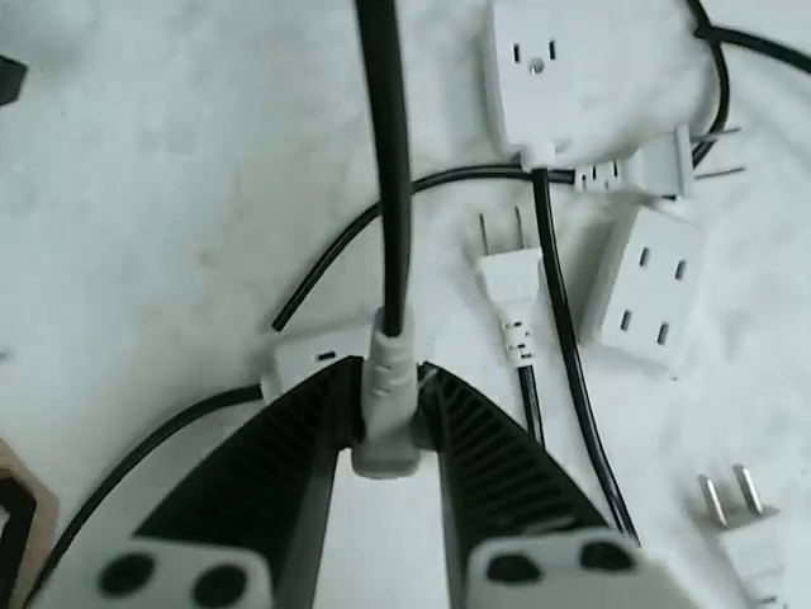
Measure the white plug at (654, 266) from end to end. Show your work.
Physical size ≈ 4.8 cm
Endpoints: (626, 352), (671, 218)
Apparent size = √((671 − 626)² + (352 − 218)²) = 141 px
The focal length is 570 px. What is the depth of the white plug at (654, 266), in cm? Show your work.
Distance = focal length × physical size ÷ apparent size = 570 × 4.8 ÷ 141 = 19.4 cm
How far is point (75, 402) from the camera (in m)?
0.201
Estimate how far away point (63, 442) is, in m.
0.199
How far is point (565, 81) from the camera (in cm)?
20.2
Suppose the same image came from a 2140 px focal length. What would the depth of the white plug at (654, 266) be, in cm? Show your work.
Distance = focal length × physical size ÷ apparent size = 2140 × 4.8 ÷ 141 = 72.9 cm
